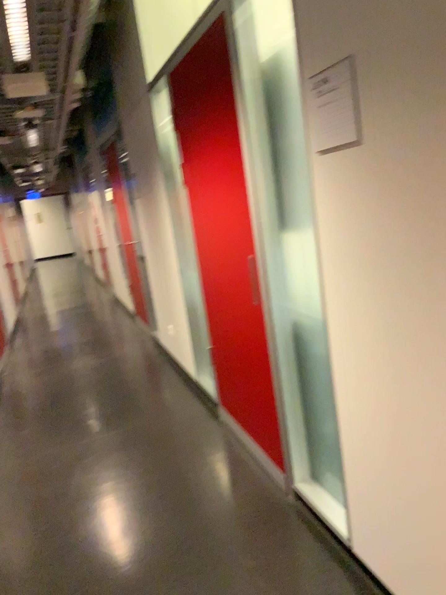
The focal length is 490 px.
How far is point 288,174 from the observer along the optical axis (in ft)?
6.42

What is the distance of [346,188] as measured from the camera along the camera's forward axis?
4.68 ft

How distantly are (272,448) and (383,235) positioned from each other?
1.58 metres

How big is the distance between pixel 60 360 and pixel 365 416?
3.94 metres

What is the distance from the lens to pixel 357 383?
1.57 meters

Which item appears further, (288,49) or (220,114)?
(220,114)

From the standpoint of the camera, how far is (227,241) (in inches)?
99.5

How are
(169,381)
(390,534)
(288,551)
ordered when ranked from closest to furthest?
(390,534), (288,551), (169,381)

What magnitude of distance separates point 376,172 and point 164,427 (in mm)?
2365

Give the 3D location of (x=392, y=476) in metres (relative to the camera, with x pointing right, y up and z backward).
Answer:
(0.51, -0.56, -1.48)

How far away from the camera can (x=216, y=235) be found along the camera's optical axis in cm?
269

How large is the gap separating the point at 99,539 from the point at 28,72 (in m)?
2.54

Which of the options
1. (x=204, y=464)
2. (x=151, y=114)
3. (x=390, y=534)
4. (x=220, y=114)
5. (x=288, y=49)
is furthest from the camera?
(x=151, y=114)

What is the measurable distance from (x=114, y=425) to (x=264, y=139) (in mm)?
2195

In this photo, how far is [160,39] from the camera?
133 inches

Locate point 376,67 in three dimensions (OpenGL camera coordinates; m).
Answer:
(0.37, 0.53, -1.17)

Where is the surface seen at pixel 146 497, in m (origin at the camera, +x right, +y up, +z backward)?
(-0.37, -1.02, -2.44)

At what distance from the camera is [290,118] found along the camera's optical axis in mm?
1880

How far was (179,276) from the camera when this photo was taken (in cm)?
383

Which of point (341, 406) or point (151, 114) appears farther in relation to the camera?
point (151, 114)

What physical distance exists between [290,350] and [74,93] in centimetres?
266

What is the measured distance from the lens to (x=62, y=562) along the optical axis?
2.06 metres
